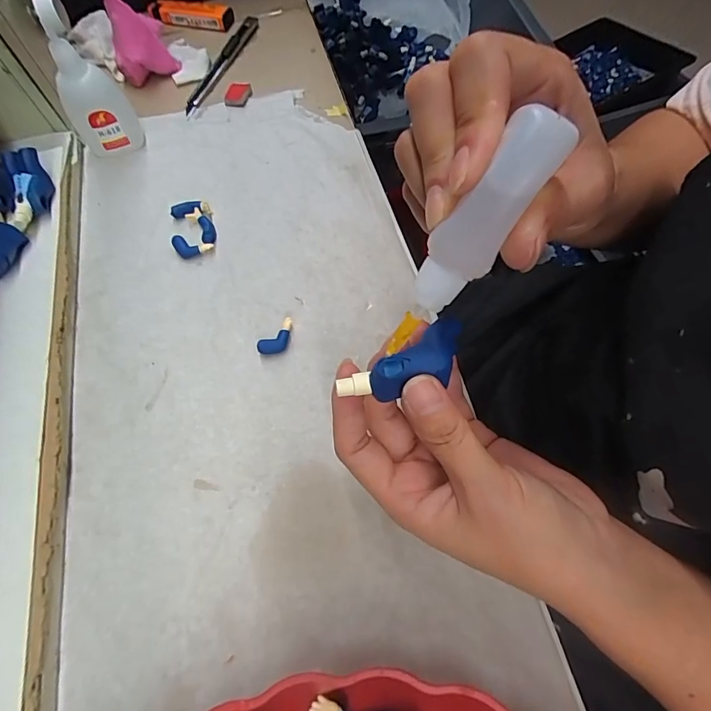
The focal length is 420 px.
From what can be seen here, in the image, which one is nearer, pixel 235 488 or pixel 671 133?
pixel 235 488

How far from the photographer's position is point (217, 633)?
0.200 m

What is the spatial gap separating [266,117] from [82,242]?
6.89 inches

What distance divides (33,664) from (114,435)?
4.21 inches

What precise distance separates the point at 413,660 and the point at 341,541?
0.196 feet

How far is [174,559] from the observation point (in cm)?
21.5

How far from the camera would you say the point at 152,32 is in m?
0.351

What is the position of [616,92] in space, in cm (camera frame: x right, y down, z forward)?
(71.3, -72.2, 115.9)

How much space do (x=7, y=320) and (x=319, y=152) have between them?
243 mm

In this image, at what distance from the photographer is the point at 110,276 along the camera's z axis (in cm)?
28.6

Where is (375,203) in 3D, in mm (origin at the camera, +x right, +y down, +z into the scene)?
(14, -111, 306)

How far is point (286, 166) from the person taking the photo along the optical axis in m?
0.325

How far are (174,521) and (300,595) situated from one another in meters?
0.077

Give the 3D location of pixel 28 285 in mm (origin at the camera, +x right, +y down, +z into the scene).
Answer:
(-208, -45, 263)

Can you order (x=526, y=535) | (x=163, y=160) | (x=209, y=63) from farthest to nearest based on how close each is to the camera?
(x=209, y=63) > (x=163, y=160) > (x=526, y=535)

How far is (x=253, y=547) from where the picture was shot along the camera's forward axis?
0.216m

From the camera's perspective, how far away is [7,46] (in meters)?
0.266

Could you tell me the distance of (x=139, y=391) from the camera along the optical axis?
25.2 centimetres

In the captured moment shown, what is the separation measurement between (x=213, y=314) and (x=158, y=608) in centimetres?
16.4

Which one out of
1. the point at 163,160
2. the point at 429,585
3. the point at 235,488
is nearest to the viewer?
the point at 429,585

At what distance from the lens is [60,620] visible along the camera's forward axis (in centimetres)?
20.2
